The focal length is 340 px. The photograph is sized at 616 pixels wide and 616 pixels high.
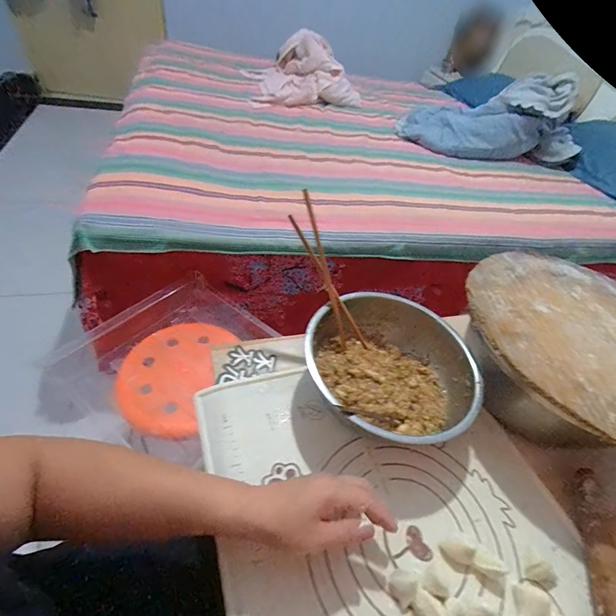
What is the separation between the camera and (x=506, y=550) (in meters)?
0.382

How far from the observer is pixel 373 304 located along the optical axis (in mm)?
533

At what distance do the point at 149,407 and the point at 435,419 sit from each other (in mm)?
517

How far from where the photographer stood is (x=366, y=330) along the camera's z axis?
548 millimetres

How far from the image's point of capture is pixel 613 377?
41.7 centimetres

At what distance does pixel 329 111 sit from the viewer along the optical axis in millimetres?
1517

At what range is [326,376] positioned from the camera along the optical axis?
46.3 centimetres

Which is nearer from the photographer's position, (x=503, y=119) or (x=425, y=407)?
(x=425, y=407)

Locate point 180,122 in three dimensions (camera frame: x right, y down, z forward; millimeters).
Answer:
(-397, -580, 1073)

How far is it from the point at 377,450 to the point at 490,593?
170 millimetres

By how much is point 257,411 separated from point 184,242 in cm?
48.5

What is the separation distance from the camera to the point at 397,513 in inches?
15.34

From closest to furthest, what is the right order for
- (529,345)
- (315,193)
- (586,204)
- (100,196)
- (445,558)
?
1. (445,558)
2. (529,345)
3. (100,196)
4. (315,193)
5. (586,204)

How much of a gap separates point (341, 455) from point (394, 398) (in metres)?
0.102

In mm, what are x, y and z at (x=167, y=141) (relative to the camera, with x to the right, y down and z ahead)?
(-385, -457, 940)

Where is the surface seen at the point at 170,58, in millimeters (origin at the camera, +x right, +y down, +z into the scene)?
(-590, -1064, 1469)

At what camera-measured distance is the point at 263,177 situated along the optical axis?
37.67 inches

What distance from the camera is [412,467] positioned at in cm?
43.3

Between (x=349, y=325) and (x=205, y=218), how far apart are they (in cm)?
50.9

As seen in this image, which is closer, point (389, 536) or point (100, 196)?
point (389, 536)

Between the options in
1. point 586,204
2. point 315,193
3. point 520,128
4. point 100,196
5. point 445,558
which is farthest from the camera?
point 520,128

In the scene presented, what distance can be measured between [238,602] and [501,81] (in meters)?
2.763

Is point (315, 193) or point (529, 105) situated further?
point (529, 105)
